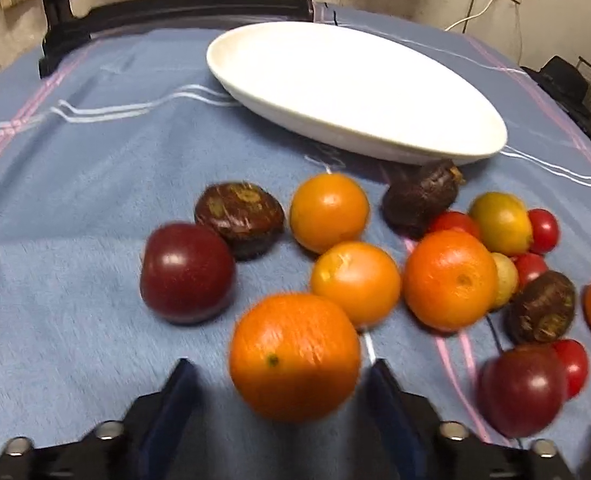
Question: How far does the camera sit from the surface at <27, 123>? Answer in millimeters. A rough figure will do. Write numbers in words.
Answer: Two hundred eleven millimetres

Question: How far does the camera sit from the surface at <283, 218>? Answer in millimeters. A rough figure will do. Write numbers in words.
Answer: One hundred fifty-two millimetres

Question: How far does the camera sit from the surface at <116, 440>? Answer in millimeters. A rough figure will do. Write numbers in words.
Answer: Sixty millimetres

Question: How far does the camera sit from the surface at <381, 451>? Answer in millimeters. A rough figure will do. Write numbers in words.
Answer: One hundred two millimetres

